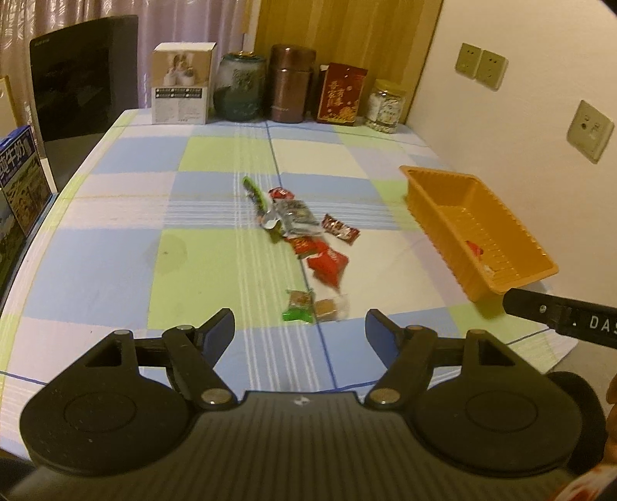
Depth-wise, the spot at pixel column 82, row 155 exceeds the spot at pixel column 293, row 318 by 42.8 centimetres.
Of the spot at pixel column 127, row 287 and the spot at pixel column 495, row 58, the lower depth value goes to the spot at pixel column 127, row 287.
For the spot at pixel column 495, row 46 versus the spot at pixel column 356, row 105, closer to the camera is the spot at pixel column 495, row 46.
Taking depth into account, the spot at pixel column 356, row 105 and the spot at pixel column 381, row 217 are 39.6 centimetres apart.
Taking depth into account, the spot at pixel column 127, row 287 and the spot at pixel column 495, row 46 are 84.2 centimetres apart.
Looking through the camera, the spot at pixel column 381, row 217 is about 44.5 centimetres away.
